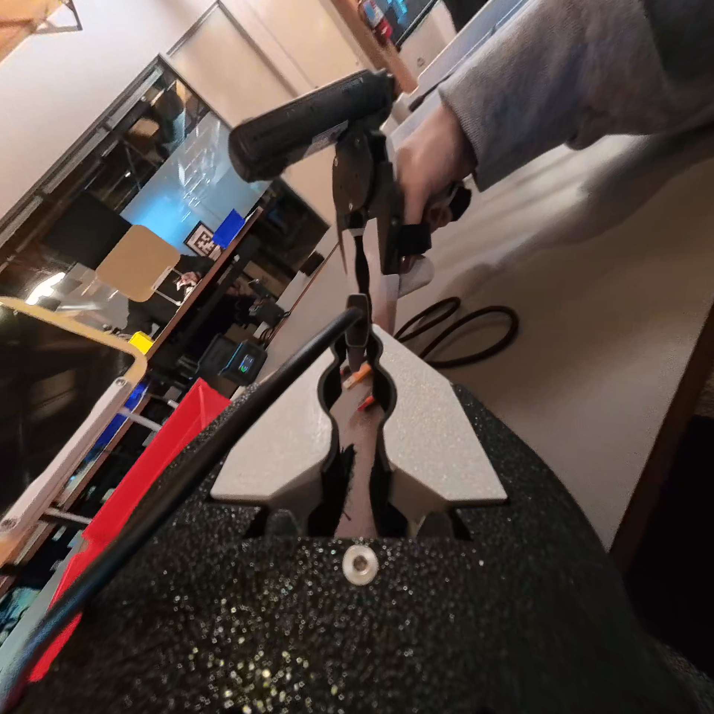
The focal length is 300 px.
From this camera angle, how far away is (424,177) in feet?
0.712

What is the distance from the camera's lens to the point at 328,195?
4210 mm

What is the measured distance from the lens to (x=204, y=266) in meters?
2.284

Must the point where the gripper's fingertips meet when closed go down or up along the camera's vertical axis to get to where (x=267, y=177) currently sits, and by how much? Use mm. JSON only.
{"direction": "up", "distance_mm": 110}

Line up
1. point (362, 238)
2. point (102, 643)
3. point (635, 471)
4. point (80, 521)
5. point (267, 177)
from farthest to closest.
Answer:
1. point (80, 521)
2. point (362, 238)
3. point (267, 177)
4. point (635, 471)
5. point (102, 643)

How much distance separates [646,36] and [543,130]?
2.14 inches

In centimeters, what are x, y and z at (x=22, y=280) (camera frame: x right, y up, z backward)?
(-339.7, 77.3, -304.6)

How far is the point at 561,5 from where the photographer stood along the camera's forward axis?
0.559 feet

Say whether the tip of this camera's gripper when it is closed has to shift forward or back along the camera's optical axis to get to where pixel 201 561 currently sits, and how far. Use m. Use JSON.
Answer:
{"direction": "back", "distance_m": 0.100}

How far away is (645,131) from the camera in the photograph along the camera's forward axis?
19.4cm

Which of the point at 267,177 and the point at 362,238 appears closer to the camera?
the point at 267,177

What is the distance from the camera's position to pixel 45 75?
2711 mm

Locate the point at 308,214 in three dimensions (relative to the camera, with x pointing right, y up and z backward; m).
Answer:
(-0.669, 1.977, -4.163)

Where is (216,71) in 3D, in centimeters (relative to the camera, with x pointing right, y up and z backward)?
(-158.5, 322.6, -338.2)

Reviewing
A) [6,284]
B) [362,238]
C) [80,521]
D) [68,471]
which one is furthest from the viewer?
[6,284]

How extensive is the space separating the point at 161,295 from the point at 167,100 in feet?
10.055

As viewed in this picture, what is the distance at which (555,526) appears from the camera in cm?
5.9

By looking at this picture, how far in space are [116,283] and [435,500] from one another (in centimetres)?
188.3

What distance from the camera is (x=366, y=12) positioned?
268.6 centimetres

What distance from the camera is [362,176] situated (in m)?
0.215

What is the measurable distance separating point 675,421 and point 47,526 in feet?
7.329

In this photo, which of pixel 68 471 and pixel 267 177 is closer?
pixel 267 177

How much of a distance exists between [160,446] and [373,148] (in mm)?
377

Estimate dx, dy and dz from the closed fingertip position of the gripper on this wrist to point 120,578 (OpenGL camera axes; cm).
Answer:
(-4.1, -5.3, 10.1)

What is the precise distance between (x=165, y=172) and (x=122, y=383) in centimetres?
395.6

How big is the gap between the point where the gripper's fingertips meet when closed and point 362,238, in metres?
0.137

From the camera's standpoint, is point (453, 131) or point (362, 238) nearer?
point (453, 131)
